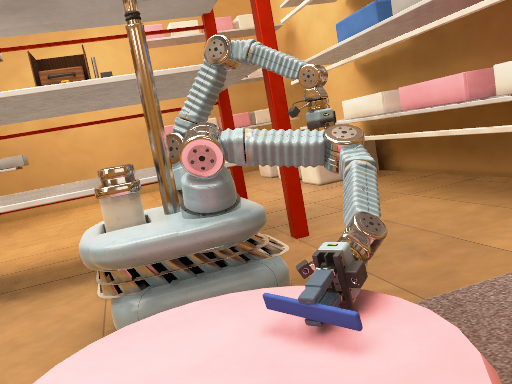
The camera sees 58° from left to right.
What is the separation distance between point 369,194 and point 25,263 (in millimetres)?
2372

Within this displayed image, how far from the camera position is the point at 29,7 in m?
2.210

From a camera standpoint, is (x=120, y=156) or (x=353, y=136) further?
(x=120, y=156)

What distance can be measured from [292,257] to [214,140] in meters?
0.858

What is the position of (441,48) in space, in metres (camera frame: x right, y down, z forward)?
(1.172, -0.907, 2.921)

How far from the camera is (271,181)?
4.507 meters

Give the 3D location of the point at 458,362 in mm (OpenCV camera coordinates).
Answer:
(247, 208, 563)

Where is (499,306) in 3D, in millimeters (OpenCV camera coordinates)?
(565, 266, 1073)

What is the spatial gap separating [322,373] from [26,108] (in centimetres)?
200.6

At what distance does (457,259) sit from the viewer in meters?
1.475

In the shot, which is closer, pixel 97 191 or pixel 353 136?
pixel 353 136

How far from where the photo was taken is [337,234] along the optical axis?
6.736 ft

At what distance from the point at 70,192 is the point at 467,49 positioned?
2.326m

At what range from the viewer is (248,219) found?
3.818ft

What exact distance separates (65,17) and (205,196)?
1.842 meters

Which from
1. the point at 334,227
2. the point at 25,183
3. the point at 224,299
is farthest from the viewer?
the point at 25,183

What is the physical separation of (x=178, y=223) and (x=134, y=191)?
17.4 centimetres

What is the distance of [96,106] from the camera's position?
2.558 m

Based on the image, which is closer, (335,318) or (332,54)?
(335,318)

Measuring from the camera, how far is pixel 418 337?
25.18 inches

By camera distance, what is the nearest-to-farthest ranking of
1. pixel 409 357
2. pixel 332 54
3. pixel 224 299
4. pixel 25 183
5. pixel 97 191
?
pixel 409 357 < pixel 224 299 < pixel 97 191 < pixel 332 54 < pixel 25 183

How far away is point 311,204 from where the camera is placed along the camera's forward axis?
9.500 feet

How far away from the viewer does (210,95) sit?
4.860 feet
